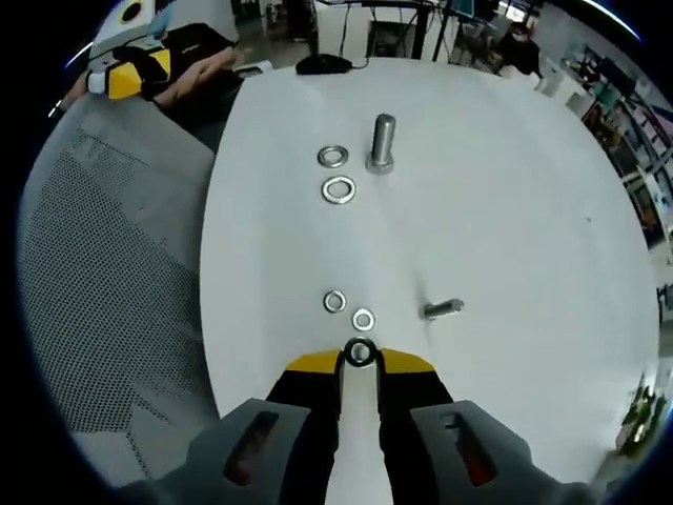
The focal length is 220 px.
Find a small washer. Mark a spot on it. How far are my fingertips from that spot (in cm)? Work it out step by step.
Where the fingertips would meet: at (369, 342), depth ≈ 12.8 cm
Small washer: at (338, 200), depth ≈ 22.4 cm
Ahead = object depth - fingertip depth = 22.4 - 12.8 = 9.6 cm
Right of the fingertips ≈ -2.5 cm
Down from the fingertips ≈ -10.8 cm
Total distance = √(ahead² + right² + down²) = √(9.6² + (-2.5)² + (-10.8)²) = 14.7 cm
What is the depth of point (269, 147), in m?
0.26
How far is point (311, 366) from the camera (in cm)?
8.6
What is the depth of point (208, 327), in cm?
17.8
